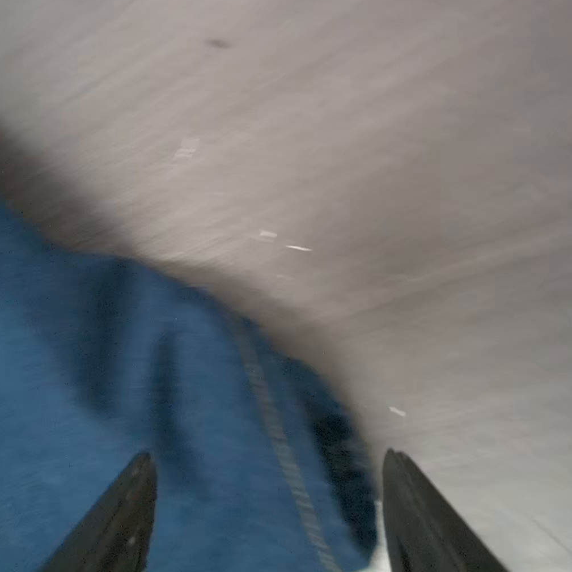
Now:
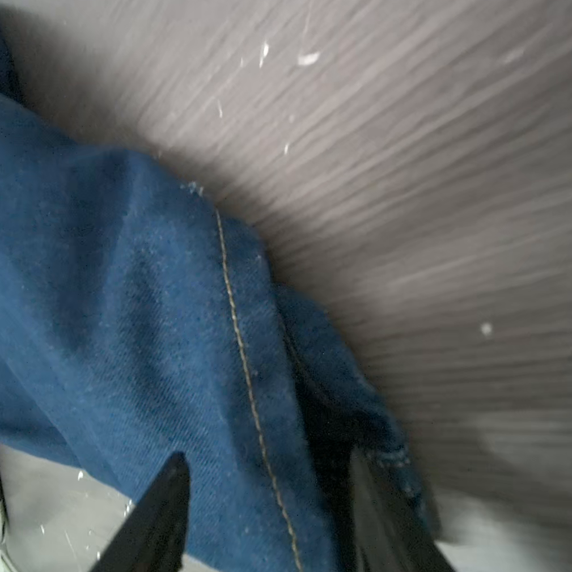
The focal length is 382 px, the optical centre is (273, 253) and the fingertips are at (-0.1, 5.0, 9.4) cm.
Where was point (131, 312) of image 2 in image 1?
[158, 376]
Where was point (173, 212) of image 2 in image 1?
[194, 302]
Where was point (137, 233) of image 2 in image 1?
[160, 316]
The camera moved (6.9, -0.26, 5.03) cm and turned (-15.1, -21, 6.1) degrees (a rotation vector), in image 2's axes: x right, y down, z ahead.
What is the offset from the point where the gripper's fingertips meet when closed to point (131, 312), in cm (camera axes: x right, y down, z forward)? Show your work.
In image 1: (158, 376)
Lens distortion: small
Corrected for the turn = (158, 376) rotated by (15.1, 21, -6.1) degrees = (311, 271)
Parallax in x = 311 − 131 = 180 px
Pixels from centre = 311 − 273 = 38 px
Depth = (focal length × move right − pixels from centre × move ahead) ÷ parallax = (382 × 6.9 − 38 × 5.03) ÷ 180 = (2635.8 − 191.14) ÷ 180 = 2444.66 ÷ 180 = 13.6 cm
Right of the camera = (x − centre x) × depth ÷ focal length = (131 − 273) × 13.6 ÷ 382 = -5.1 cm
Down from the camera = (y − centre y) × depth ÷ focal length = (312 − 253) × 13.6 ÷ 382 = 2.1 cm
From the fingertips = (right, down, depth) − fingertips = (-5.1, 2.1, 13.6) − (-0.1, 5.0, 9.4) = (-5.0, -2.9, 4.2) cm
If I closed now, would that point be between the fingertips? no
